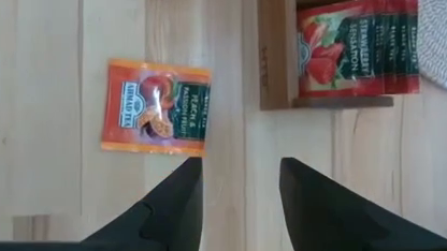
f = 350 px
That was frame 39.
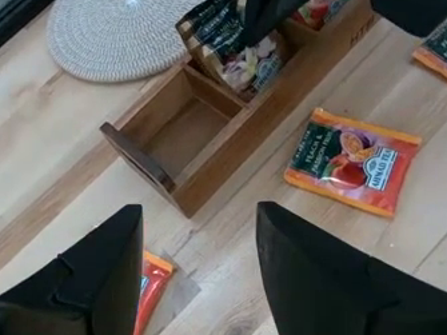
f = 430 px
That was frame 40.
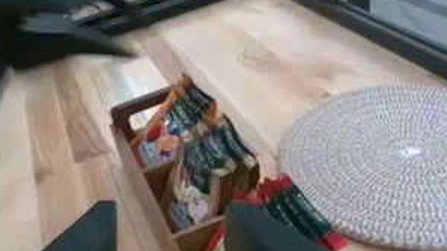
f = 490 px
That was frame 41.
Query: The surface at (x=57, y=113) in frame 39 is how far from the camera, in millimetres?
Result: ~236 mm.
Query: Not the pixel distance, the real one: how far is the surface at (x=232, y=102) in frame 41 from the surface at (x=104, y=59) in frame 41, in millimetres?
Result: ~234 mm.
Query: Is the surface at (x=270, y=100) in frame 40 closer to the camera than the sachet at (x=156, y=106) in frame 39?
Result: No.
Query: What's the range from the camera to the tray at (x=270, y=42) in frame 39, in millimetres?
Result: ~259 mm.
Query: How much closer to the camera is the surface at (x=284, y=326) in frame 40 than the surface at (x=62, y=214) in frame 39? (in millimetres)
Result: 146 mm.
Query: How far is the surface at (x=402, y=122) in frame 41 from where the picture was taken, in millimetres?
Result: ~449 mm.
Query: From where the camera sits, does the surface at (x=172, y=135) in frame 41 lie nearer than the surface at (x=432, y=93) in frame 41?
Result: Yes.
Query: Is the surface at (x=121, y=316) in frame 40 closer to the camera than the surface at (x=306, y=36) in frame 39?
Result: Yes.
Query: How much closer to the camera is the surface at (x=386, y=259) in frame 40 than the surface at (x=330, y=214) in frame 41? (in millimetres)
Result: 78 mm.
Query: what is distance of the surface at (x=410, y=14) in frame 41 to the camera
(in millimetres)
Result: ~2659 mm.
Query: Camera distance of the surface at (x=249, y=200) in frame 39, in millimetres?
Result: ~277 mm.
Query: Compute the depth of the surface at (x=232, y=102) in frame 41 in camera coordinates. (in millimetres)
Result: ~528 mm.
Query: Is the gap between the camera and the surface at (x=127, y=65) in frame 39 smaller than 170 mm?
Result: No.
